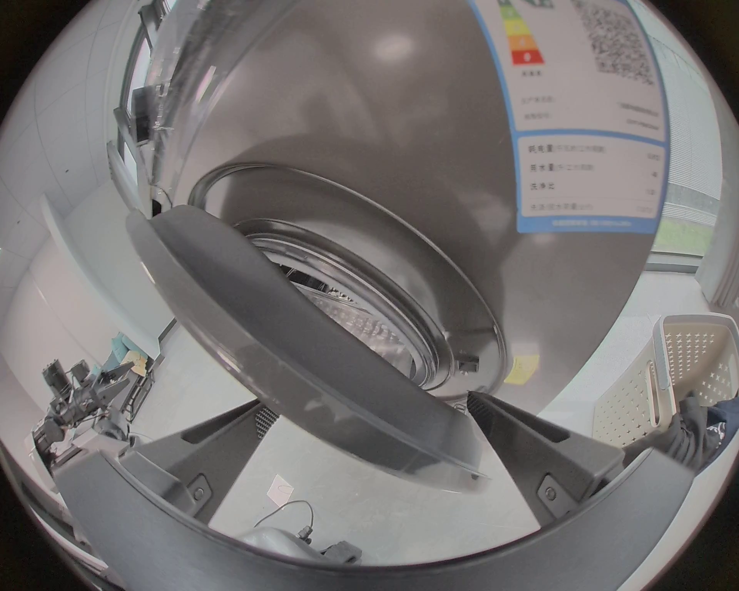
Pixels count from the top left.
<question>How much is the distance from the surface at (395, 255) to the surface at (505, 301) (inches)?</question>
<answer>about 2.5 in</answer>
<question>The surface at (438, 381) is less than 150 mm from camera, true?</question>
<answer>nope</answer>
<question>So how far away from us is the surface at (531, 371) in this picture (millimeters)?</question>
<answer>about 126 mm</answer>
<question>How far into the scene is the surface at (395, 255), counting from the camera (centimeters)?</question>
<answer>about 10.9 cm</answer>
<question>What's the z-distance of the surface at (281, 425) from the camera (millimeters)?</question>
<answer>about 679 mm</answer>
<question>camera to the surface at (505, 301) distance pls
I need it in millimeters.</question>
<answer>about 94 mm</answer>
